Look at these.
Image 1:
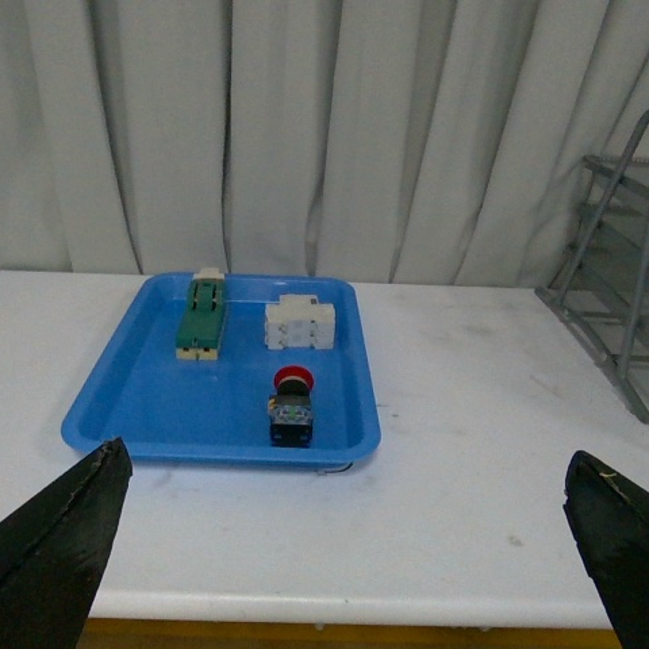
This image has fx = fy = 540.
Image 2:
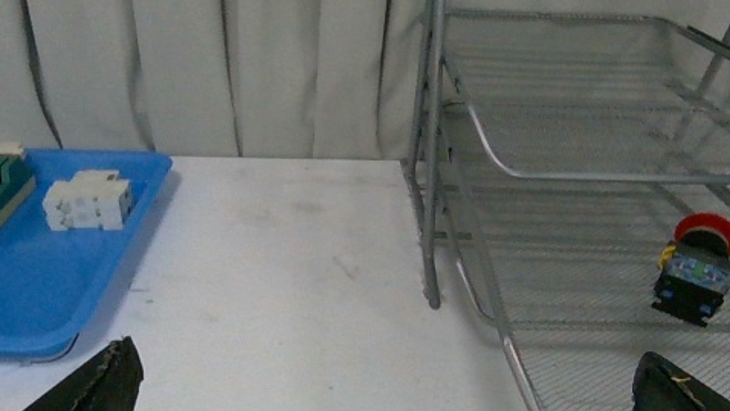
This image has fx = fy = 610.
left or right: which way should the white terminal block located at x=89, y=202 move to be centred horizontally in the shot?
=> right
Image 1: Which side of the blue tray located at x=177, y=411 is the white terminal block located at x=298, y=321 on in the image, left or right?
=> right
